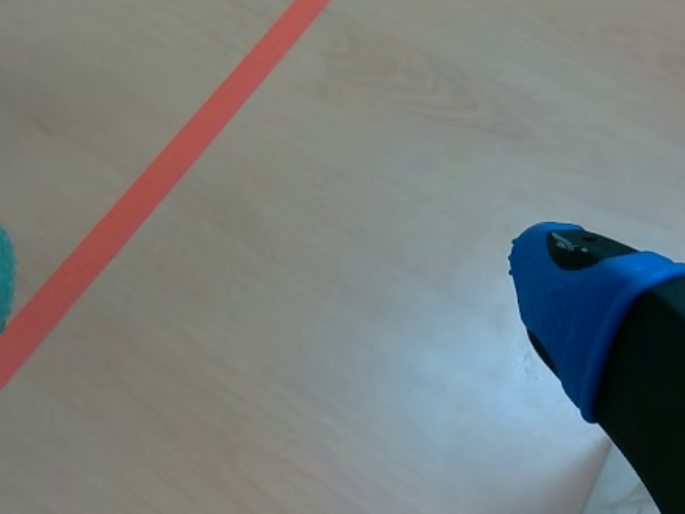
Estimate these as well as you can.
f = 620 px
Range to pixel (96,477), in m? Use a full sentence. The camera sees pixel (96,477) at a depth of 0.272 meters.
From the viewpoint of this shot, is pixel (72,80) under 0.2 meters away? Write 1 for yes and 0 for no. 0
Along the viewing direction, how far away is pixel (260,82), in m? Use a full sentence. Looking through the camera, pixel (260,82) is about 0.372 meters away.
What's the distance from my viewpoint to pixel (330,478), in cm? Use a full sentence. The range from the camera to pixel (330,478) is 28.1 centimeters.
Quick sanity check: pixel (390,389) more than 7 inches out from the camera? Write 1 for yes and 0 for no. 1
